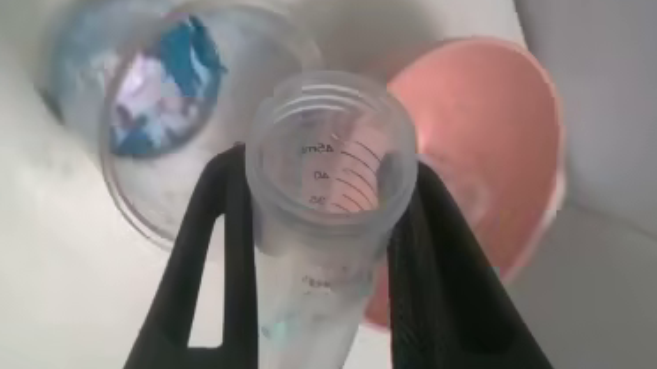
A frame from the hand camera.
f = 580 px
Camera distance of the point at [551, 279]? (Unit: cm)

~56.1 centimeters

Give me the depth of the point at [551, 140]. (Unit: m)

~0.313 meters

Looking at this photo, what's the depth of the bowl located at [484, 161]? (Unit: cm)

~33.9 centimeters

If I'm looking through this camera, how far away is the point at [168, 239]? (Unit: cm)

~28.1 centimeters

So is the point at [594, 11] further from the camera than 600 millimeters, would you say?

no

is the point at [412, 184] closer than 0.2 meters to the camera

yes

